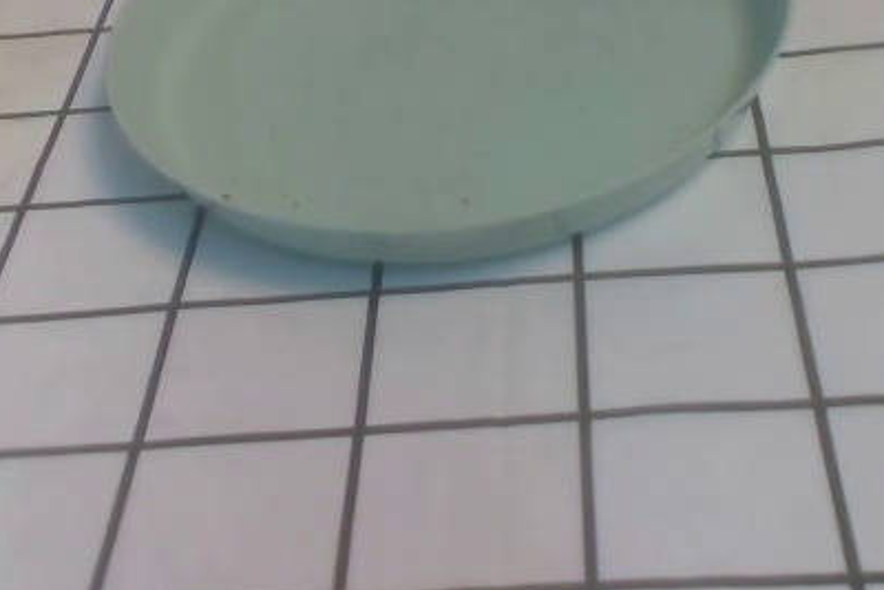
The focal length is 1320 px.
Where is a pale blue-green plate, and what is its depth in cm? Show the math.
Position in the image: (445, 47)
Edges: (111, 46), (776, 46)
Apparent span = 776 - 111 = 665 px
Real span ≈ 17.9 cm
Depth = focal length × real span / apparent span = 1320 × 17.9 / 665 = 35.5 cm
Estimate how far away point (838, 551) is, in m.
0.251
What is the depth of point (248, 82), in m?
0.373
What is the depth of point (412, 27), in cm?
38.7
